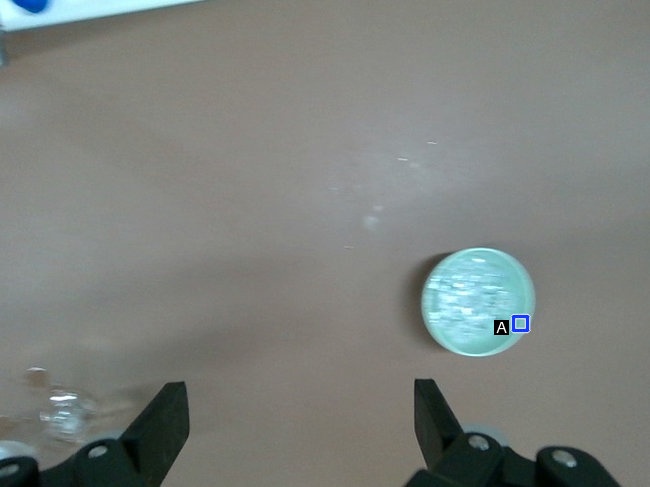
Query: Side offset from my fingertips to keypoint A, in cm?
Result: right 25.7 cm
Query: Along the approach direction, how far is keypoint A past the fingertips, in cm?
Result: ~32.0 cm
